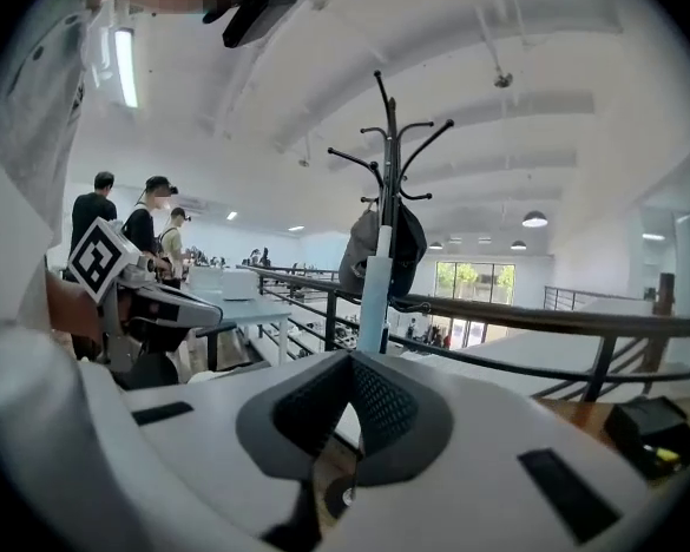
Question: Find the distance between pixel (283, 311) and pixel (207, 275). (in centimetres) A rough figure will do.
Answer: 111 cm

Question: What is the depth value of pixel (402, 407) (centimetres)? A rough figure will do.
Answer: 7 cm

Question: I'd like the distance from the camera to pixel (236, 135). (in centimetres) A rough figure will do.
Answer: 272 cm

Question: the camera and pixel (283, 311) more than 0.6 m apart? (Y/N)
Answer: Y

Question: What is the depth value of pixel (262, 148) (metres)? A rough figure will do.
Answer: 3.28 m

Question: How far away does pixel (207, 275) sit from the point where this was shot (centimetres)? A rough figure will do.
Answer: 171 cm

